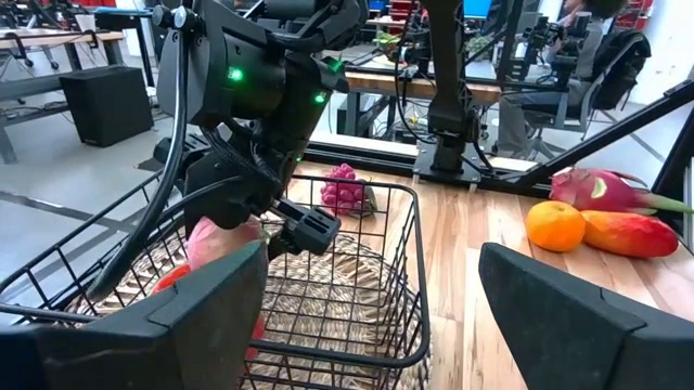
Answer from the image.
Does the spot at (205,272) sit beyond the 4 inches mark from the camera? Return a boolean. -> False
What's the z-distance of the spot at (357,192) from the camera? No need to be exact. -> 22 inches.
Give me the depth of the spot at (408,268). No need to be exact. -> 18 inches.
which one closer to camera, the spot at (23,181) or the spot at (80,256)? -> The spot at (80,256).
